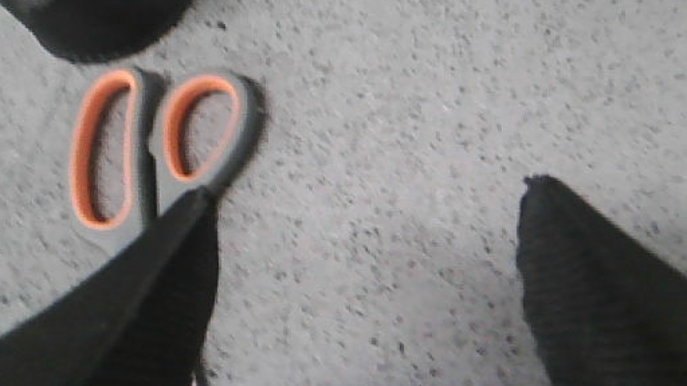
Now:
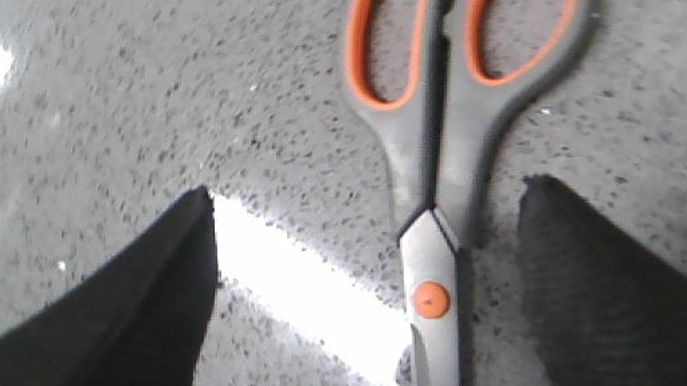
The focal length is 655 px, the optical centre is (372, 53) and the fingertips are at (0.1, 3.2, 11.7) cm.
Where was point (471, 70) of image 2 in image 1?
[173, 174]
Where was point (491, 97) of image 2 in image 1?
[190, 190]
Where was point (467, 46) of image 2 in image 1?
[168, 157]
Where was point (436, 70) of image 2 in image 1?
[148, 184]
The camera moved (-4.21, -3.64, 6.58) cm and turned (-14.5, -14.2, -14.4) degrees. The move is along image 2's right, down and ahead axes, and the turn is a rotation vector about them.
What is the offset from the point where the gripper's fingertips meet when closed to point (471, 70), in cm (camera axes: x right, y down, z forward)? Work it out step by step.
Same point in image 1: (173, 174)
Lens distortion: small
With the camera's turn undone = (173, 174) rotated by (14.5, 14.2, 14.4) degrees = (339, -25)
Disparity in x = 339 - 471 = -132 px
Pixels from centre = 339 - 372 = -33 px
Depth = (focal length * move right - pixels from centre * move ahead) / disparity = (655 * (-4.21) - (-33) * 6.58) / (-132) = (-2757.55 - (-217.14)) / (-132) = -2540.41 / (-132) = 19.2 cm
Right of the camera = (x - centre x) * depth / focal length = (471 - 372) * 19.2 / 655 = 2.9 cm
Down from the camera = (y - centre y) * depth / focal length = (70 - 53) * 19.2 / 655 = 0.5 cm
From the fingertips = (right, down, depth) - fingertips = (2.9, 0.5, 19.2) - (0.1, 3.2, 11.7) = (2.8, -2.7, 7.5) cm
If I closed now, would that point be between the fingertips? no
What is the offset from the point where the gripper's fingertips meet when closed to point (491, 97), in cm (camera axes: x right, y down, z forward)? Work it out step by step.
Same point in image 1: (190, 190)
Lens distortion: small
With the camera's turn undone = (190, 190) rotated by (14.5, 14.2, 14.4) degrees = (351, -6)
Disparity in x = 351 - 491 = -140 px
Pixels from centre = 351 - 372 = -21 px
Depth = (focal length * move right - pixels from centre * move ahead) / disparity = (655 * (-4.21) - (-21) * 6.58) / (-140) = (-2757.55 - (-138.18)) / (-140) = -2619.37 / (-140) = 18.7 cm
Right of the camera = (x - centre x) * depth / focal length = (491 - 372) * 18.7 / 655 = 3.4 cm
Down from the camera = (y - centre y) * depth / focal length = (97 - 53) * 18.7 / 655 = 1.3 cm
From the fingertips = (right, down, depth) - fingertips = (3.4, 1.3, 18.7) - (0.1, 3.2, 11.7) = (3.3, -1.9, 7.0) cm
If I closed now, would that point be between the fingertips? no
